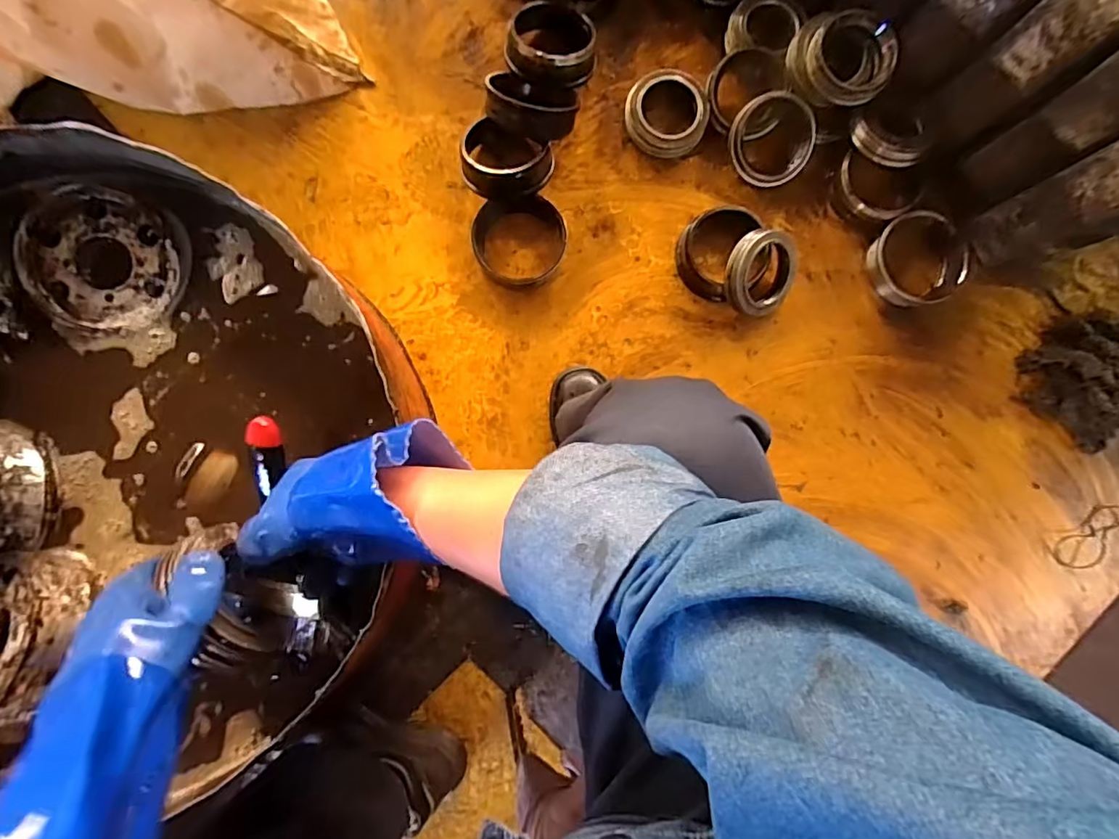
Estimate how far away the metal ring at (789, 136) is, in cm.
73.6
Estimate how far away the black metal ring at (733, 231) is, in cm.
73.5
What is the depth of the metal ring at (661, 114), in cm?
74.8
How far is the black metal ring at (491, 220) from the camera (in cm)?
75.0
